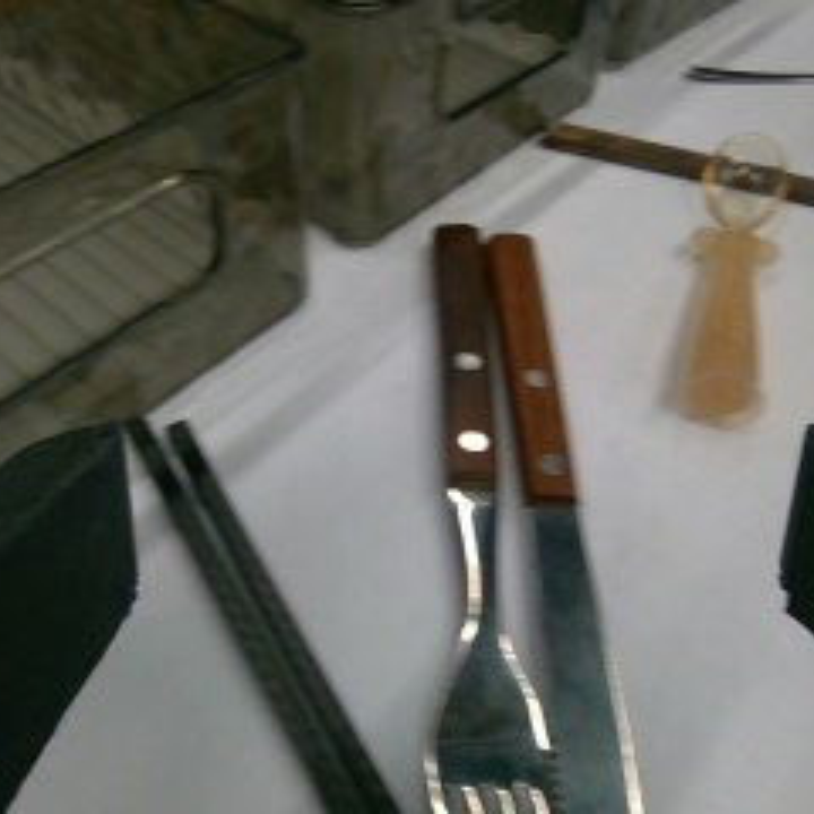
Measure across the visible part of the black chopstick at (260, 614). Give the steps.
Physical span ~ 1.1 cm
Endpoints: (234, 629), (282, 604)
Span in pixels = sqrt((282 - 234)**2 + (629 - 604)**2) = 54 px
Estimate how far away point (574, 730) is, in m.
0.148
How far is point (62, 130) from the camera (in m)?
0.275
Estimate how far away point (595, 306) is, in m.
0.231
